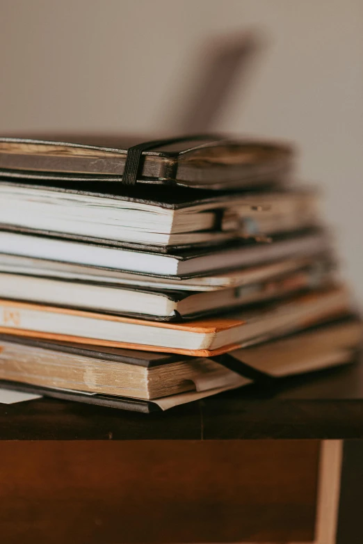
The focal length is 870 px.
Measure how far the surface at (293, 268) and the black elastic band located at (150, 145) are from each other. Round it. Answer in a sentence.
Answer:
The distance separating the surface at (293, 268) and the black elastic band located at (150, 145) is roughly 14 cm.
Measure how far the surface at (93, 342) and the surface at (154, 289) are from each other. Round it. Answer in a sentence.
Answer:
The distance separating the surface at (93, 342) and the surface at (154, 289) is roughly 5 cm.
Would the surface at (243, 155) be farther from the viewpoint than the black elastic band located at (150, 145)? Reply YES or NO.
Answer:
YES.
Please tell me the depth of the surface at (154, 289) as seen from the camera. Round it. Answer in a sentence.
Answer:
Looking through the camera, the surface at (154, 289) is about 48 cm away.
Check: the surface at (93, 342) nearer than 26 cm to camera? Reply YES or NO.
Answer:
NO.
